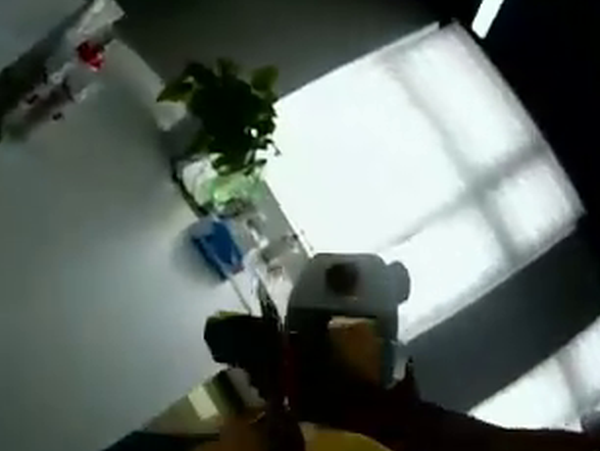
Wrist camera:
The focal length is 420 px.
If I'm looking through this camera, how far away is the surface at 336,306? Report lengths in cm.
26.9
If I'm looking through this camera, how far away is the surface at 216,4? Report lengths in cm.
268.1
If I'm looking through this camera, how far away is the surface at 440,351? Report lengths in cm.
238.2
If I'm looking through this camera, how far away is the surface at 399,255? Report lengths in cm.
249.5
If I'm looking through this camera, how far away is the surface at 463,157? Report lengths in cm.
253.8
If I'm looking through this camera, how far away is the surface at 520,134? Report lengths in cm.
251.7
